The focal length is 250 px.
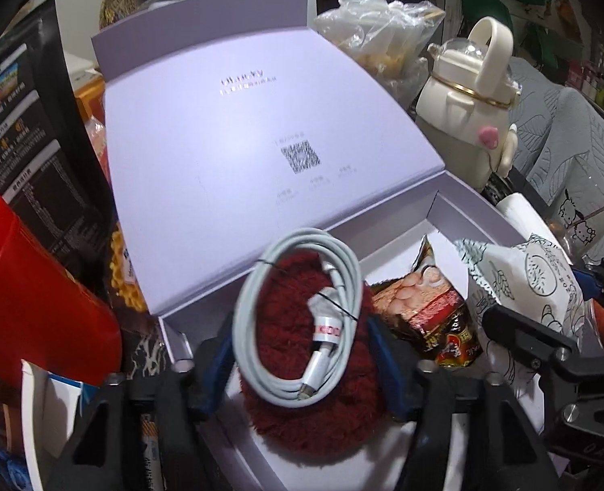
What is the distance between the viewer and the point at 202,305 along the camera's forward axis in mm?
114

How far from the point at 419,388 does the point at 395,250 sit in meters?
0.132

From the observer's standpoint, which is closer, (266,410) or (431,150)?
(266,410)

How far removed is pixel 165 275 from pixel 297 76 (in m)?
0.169

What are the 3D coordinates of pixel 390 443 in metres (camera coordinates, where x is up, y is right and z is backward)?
(-0.114, 0.052, -0.103)

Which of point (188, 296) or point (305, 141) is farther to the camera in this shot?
point (305, 141)

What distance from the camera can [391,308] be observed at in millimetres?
112

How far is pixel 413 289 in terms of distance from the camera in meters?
0.111

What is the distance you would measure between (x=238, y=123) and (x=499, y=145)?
0.208 meters

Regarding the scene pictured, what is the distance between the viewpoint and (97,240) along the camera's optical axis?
15.8 cm

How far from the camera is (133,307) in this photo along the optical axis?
0.472 feet

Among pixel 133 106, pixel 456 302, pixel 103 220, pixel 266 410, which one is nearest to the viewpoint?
pixel 266 410

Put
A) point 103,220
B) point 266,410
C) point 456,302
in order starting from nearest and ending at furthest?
point 266,410 < point 456,302 < point 103,220

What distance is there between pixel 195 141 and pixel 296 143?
2.43 inches

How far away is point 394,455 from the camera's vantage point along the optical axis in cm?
9.8

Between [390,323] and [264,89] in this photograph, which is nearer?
[390,323]

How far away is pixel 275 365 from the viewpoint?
0.091m

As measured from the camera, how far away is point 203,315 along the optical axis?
119 mm

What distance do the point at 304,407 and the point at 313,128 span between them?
15.5 centimetres

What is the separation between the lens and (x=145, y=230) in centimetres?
11.2

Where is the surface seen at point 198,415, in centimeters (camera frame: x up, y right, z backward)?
(-5.2, -3.2, -5.9)

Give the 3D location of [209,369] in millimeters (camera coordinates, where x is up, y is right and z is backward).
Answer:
(-42, -32, -73)

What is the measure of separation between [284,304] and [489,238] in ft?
0.534
